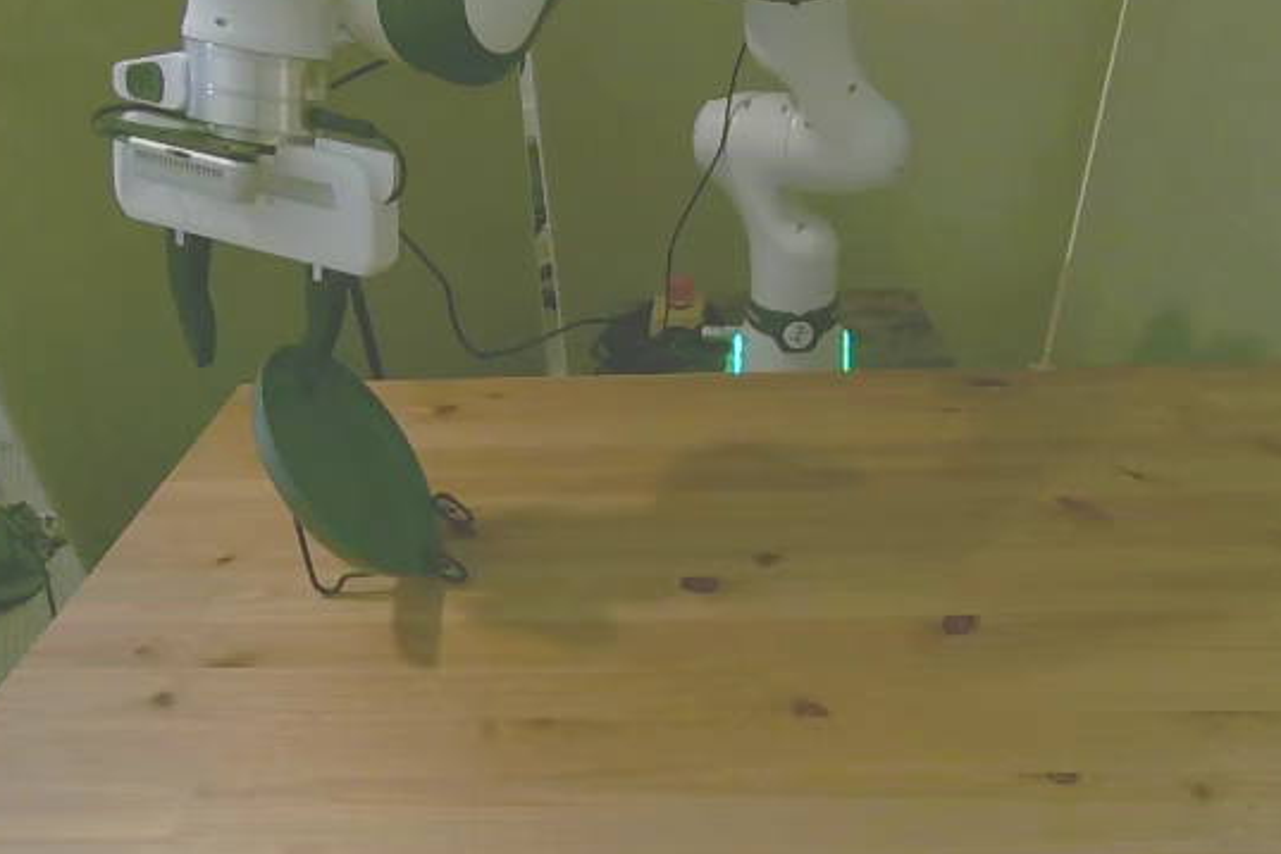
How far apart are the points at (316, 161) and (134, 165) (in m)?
0.14
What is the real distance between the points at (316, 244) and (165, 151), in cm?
12.3
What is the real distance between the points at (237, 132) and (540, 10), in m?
0.20
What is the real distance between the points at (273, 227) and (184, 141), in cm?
8.1
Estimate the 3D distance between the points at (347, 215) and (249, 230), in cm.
7.6
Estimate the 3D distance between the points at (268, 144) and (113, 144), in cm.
11.7
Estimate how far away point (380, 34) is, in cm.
58.0
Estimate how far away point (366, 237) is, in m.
0.59
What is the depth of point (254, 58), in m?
0.55
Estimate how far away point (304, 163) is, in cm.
58.4
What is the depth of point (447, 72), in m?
0.57
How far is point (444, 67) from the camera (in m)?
0.57
